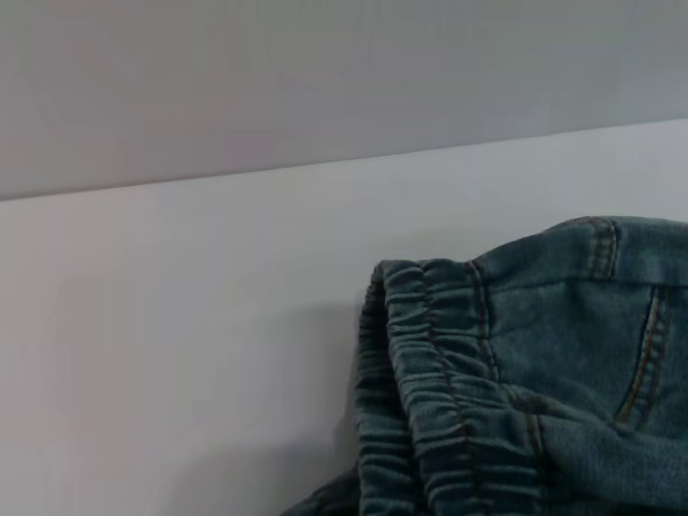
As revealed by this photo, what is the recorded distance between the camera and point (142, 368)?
0.941ft

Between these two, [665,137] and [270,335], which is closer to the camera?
[270,335]

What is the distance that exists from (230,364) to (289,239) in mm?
83

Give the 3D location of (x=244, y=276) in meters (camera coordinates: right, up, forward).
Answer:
(-0.046, -0.008, 0.325)

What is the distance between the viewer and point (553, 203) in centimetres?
37.9

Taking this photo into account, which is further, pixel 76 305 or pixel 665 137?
pixel 665 137

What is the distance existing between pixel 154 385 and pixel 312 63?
6.93 inches

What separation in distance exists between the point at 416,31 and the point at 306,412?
0.649 feet

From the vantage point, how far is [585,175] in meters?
0.397

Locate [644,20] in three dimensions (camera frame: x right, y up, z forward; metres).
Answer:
(0.173, 0.135, 0.372)

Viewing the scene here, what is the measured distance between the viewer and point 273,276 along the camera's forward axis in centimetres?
32.6

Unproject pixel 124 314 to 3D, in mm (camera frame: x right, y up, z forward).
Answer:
(-98, -25, 305)

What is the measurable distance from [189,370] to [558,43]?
26.5 cm

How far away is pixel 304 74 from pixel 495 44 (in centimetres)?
10.5

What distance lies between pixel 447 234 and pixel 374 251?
4.3 centimetres

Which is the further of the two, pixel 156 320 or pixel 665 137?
pixel 665 137

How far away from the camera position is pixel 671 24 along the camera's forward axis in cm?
37.9

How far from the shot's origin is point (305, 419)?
0.927 feet

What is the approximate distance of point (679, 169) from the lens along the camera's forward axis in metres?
0.406

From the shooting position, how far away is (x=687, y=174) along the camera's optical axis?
40.3 cm

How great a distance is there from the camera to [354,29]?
0.326 meters
